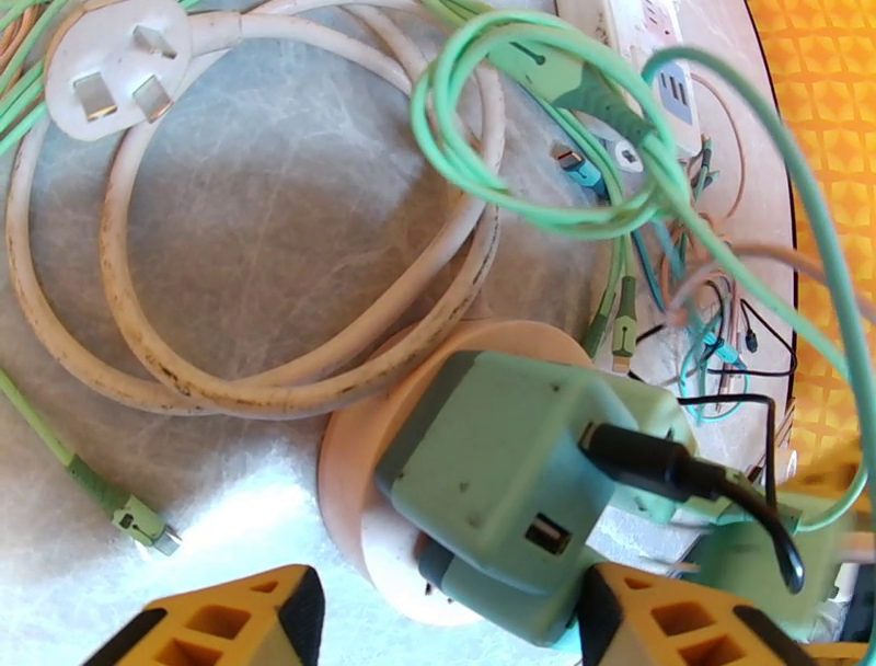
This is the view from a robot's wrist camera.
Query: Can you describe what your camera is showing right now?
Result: A gripper's yellow and black fingers reach towards green charging adapters on a round, pale base, amid a tangle of green, white and black cables on a grey marbled surface beside an orange-yellow patterned one.
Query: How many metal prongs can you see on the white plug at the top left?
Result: Three prongs
Query: Moving forward 5 centimeters along where it's aimed, does the hand stay short of the socket located at (360, 481)? Answer yes or no.
Result: no
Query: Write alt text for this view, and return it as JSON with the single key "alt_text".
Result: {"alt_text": "Green charging adapters and tangled cables on a marbled grey surface, with yellow and black gripper fingers at the bottom edge."}
